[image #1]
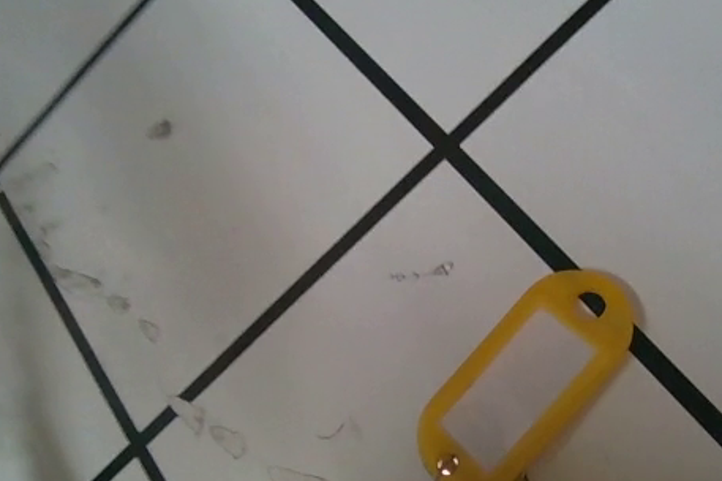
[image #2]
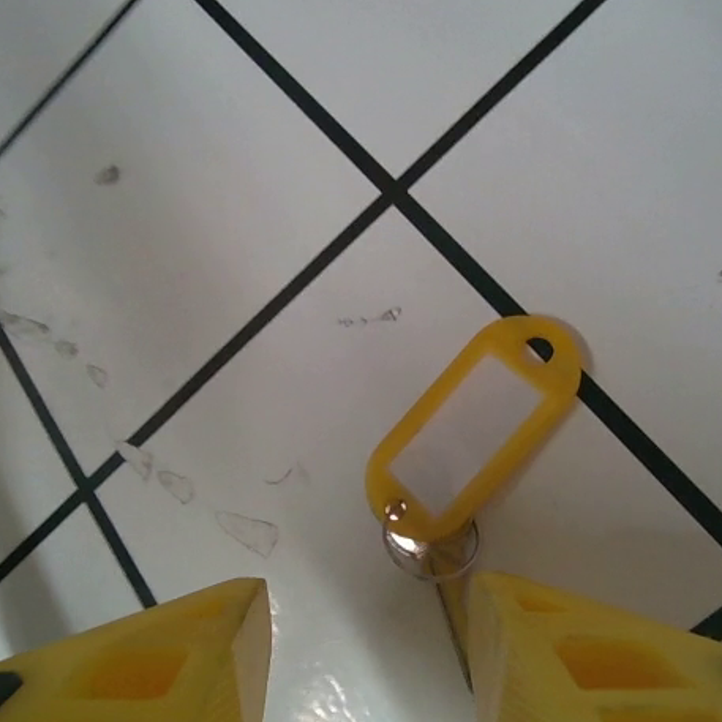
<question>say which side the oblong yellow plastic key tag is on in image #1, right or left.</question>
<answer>Right</answer>
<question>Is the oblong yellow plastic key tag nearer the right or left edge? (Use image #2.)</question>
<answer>Right</answer>
